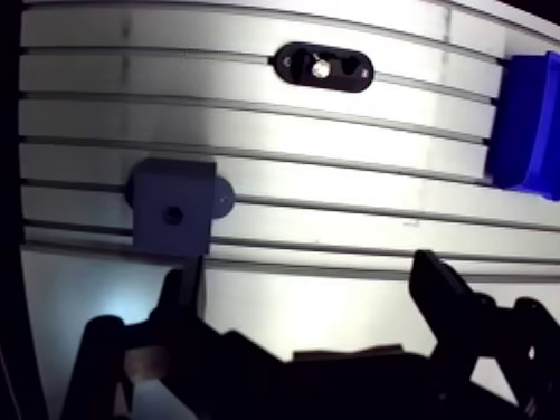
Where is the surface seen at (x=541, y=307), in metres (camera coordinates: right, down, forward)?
(0.090, 0.033, 0.124)

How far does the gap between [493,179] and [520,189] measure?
0.125 feet

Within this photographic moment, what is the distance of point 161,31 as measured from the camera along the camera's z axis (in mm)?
396

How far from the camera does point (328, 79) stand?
1.383ft

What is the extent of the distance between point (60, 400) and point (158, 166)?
384 millimetres

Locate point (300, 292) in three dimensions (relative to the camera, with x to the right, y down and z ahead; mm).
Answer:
(24, 96, 497)

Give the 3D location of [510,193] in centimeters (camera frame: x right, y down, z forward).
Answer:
(30.3, -2.2, 50.4)

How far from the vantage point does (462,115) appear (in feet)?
1.519

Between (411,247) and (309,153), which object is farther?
(411,247)

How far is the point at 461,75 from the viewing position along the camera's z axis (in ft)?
1.467

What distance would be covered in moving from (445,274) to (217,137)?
0.332 m

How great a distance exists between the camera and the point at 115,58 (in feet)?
1.308

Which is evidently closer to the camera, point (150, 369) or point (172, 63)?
point (150, 369)

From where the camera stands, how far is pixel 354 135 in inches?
17.97

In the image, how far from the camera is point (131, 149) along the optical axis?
0.432 metres

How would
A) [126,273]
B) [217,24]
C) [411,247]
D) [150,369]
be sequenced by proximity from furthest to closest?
[411,247] > [126,273] > [217,24] > [150,369]

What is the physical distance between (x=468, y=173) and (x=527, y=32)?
0.202 metres

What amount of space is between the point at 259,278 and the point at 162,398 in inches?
8.86

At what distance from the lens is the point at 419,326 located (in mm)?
535

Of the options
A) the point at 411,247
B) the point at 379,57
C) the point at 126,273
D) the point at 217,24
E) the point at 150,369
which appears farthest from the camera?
the point at 411,247

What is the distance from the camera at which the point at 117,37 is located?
39.1 cm

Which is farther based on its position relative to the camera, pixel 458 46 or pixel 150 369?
pixel 458 46

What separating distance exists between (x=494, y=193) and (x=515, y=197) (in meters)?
0.039
